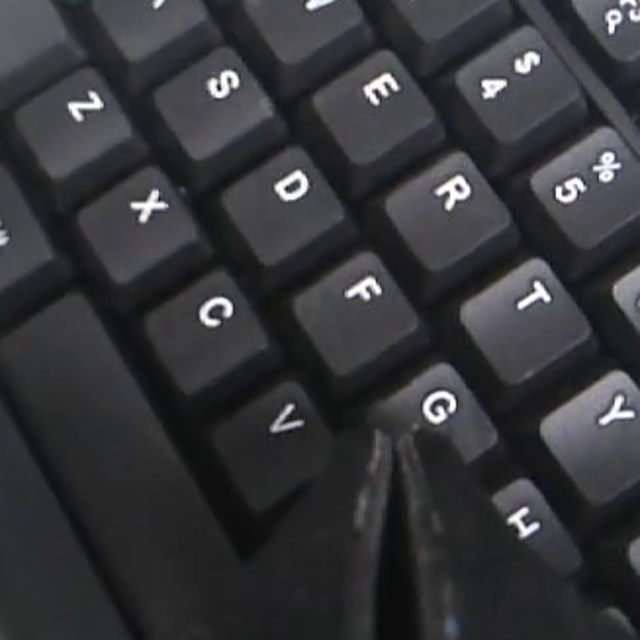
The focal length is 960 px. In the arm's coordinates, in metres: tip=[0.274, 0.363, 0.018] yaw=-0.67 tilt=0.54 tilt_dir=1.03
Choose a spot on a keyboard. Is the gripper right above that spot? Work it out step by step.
Keyboard: at (345, 143)
Spot straight below the gripper: (395, 543)
Gap right in the picture ≈ -0.008 m
Gap up in the picture ≈ 0.056 m
Picture right, in the arm's axes = (cos(yaw), sin(yaw)) = (cos(-0.67), sin(-0.67)) = (0.784, -0.621)
Picture up, in the arm's axes = (-sin(yaw), cos(yaw)) = (0.621, 0.784)
Move = gap right * picture right + gap up * picture up = -0.008 * (0.784, -0.621) + 0.056 * (0.621, 0.784) = (0.029, 0.049) m
New position = tip + move = (0.274, 0.363) + (0.029, 0.049) = (0.303, 0.412) m
Distance to move = sqrt(0.029^2 + 0.049^2) = 0.057 m
Lined up (within 0.02 m)? 0.057 >= 0.02, so no
